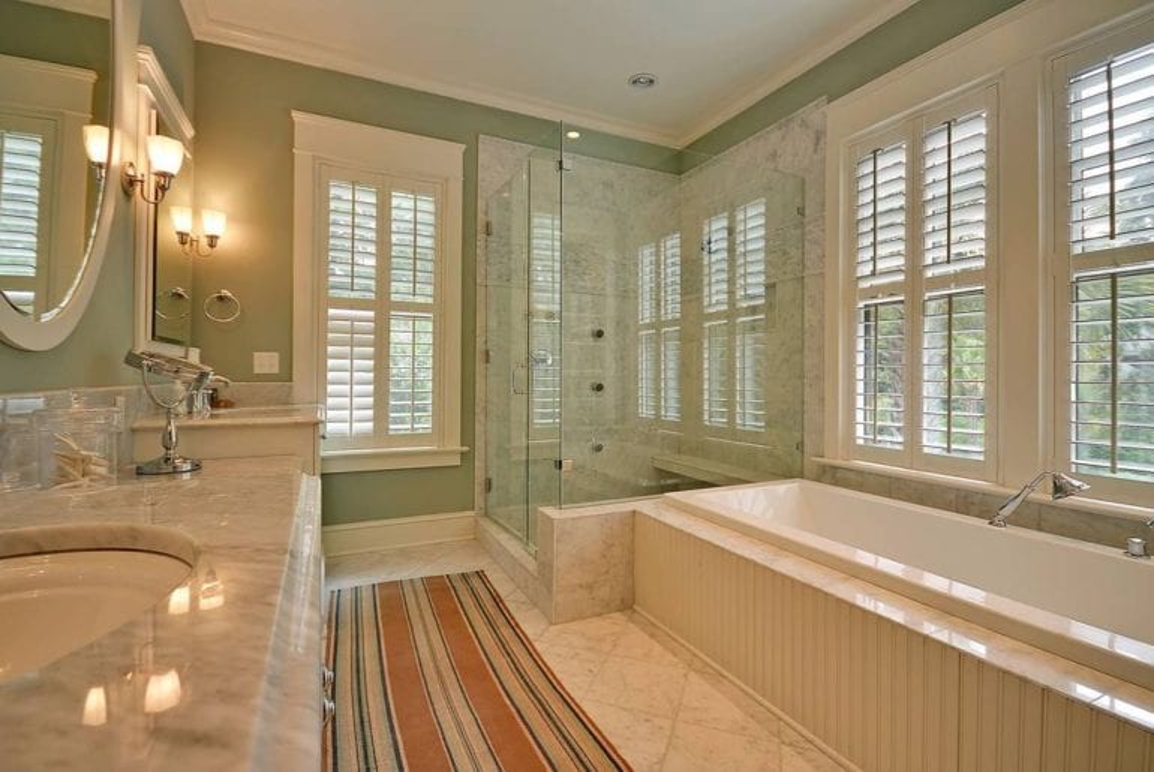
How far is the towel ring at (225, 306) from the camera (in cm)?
277.5
